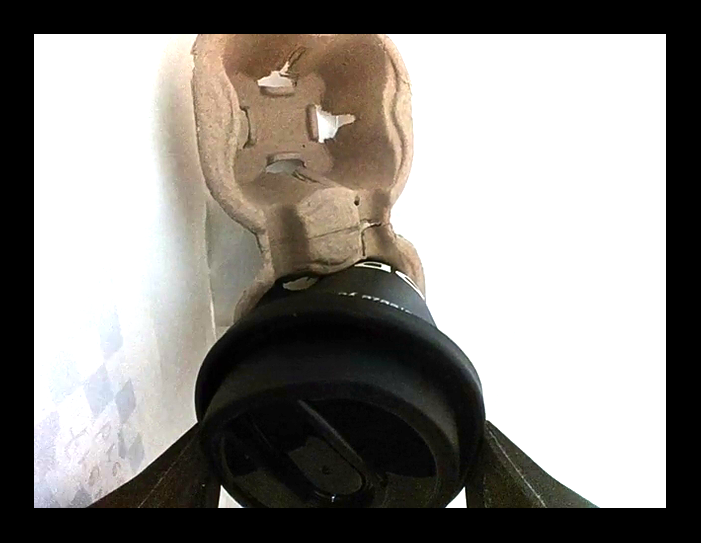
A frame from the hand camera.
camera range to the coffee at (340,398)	66 mm.
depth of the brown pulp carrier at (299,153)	159 mm.
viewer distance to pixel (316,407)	69 mm.
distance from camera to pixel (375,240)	139 mm.
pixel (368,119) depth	143 mm.
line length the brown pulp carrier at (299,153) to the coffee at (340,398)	127 mm.
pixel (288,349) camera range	76 mm.
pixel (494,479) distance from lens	67 mm.
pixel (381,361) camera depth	72 mm.
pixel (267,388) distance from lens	67 mm.
